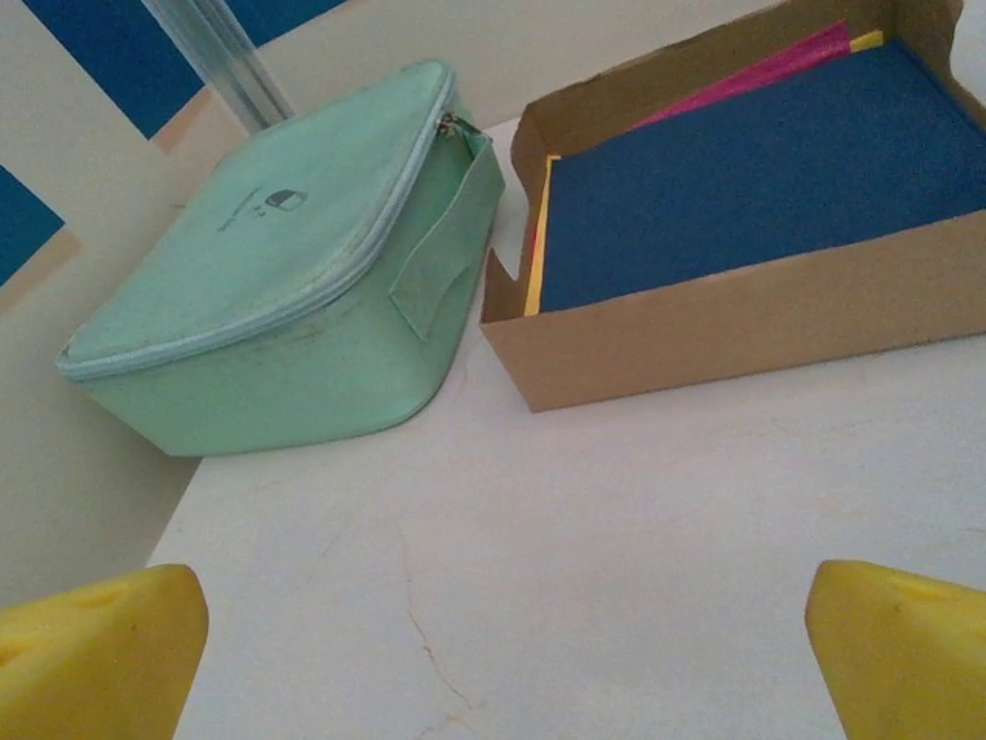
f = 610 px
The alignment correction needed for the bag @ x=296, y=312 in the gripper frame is 9.1cm left and 2.2cm down.
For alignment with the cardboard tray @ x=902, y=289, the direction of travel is right.
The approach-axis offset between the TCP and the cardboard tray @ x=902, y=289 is 12.6cm.
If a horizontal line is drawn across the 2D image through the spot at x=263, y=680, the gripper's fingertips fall above it.
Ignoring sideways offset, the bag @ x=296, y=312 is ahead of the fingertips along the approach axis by 18.4cm.
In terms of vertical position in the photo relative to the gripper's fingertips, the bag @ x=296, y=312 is further up.
